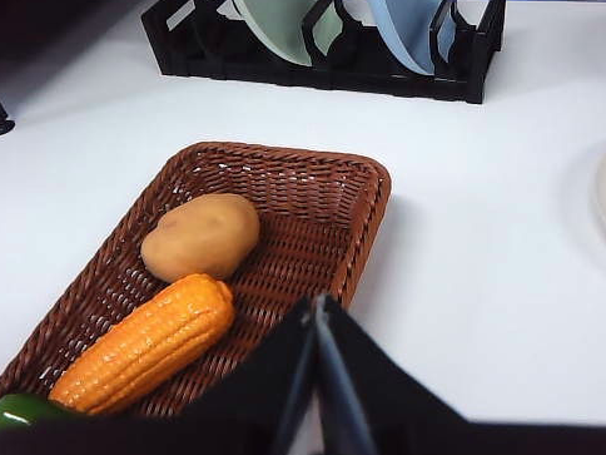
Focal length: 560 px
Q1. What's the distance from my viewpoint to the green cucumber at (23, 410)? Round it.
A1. 33 centimetres

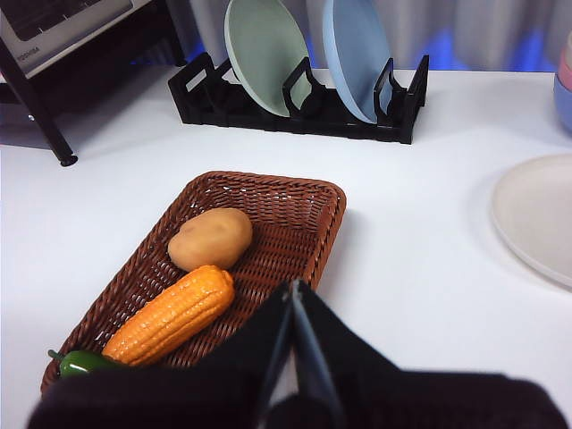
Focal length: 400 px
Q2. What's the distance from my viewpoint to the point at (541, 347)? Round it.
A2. 35 centimetres

